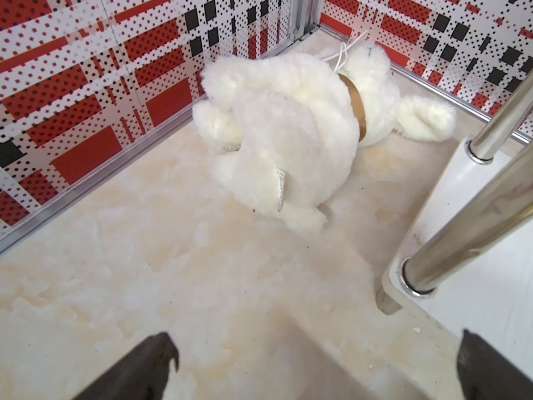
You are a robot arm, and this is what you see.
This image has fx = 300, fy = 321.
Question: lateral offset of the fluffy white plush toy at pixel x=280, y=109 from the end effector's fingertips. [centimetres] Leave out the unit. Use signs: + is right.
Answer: -2.2

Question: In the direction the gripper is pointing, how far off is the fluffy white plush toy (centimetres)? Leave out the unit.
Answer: 17.0

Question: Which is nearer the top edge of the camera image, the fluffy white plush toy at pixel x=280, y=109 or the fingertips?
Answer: the fluffy white plush toy at pixel x=280, y=109

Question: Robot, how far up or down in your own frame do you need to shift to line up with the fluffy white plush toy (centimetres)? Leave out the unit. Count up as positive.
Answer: 2.8

